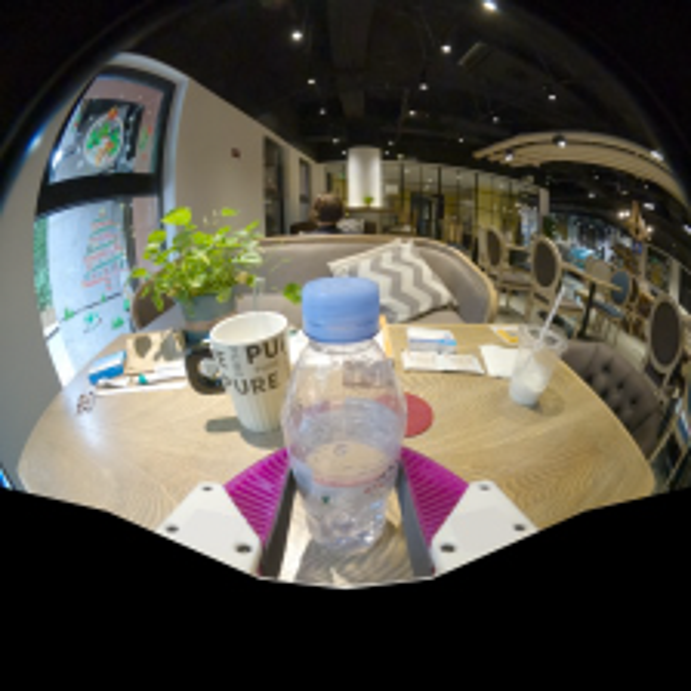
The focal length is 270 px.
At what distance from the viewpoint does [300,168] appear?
4.535m

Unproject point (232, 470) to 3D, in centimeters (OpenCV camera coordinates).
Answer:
(-12.8, 14.1, 25.8)

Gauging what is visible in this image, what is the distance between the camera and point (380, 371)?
10.0cm

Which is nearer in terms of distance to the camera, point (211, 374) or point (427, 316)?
point (211, 374)

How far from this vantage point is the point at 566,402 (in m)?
0.338

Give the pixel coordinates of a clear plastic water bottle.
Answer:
(343,433)

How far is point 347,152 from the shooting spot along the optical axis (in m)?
4.495

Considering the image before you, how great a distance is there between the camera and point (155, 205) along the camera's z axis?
1330mm

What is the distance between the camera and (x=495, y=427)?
1.031 feet

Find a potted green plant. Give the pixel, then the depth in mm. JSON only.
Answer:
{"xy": [205, 269], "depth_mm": 431}

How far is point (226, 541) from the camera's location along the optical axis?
0.061m

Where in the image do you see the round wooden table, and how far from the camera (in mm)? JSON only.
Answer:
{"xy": [155, 433], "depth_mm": 289}

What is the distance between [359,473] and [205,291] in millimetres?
477

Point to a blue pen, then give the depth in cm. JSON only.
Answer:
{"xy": [118, 384], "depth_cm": 37.6}

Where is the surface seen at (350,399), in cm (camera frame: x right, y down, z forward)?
(0.1, 2.0, 9.6)

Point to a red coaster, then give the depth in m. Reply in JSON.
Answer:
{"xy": [417, 408], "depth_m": 0.358}

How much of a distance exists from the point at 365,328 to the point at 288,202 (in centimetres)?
491.4

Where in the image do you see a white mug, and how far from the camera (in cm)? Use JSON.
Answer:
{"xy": [251, 365], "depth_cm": 26.5}

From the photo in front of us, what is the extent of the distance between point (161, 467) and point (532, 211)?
24.652 ft

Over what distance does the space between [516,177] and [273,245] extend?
627.9 centimetres

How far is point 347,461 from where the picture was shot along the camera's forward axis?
10.3cm

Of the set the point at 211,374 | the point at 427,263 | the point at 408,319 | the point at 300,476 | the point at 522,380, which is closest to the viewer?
the point at 300,476

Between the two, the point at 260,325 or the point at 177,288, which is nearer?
the point at 260,325
